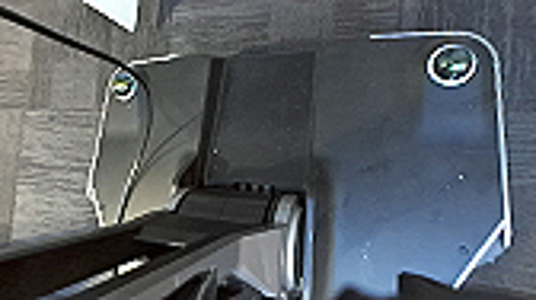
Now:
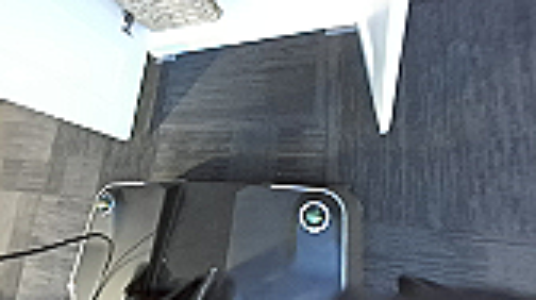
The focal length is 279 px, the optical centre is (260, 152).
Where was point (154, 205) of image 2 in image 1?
[196, 82]
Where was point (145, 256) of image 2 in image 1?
[190, 145]
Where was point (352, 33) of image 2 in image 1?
out of view
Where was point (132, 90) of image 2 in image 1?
out of view
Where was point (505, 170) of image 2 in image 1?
out of view
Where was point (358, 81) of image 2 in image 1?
out of view
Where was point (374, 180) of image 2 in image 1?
hidden
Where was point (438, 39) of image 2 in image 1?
out of view
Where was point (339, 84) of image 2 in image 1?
out of view
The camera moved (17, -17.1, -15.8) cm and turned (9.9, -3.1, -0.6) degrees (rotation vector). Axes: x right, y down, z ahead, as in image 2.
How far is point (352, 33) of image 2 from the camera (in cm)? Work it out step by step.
Match in image 1: out of view, so can't triangulate
Estimated depth ≈ 88.3 cm
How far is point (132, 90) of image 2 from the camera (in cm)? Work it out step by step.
Match in image 1: out of view, so can't triangulate
Estimated depth ≈ 103.0 cm
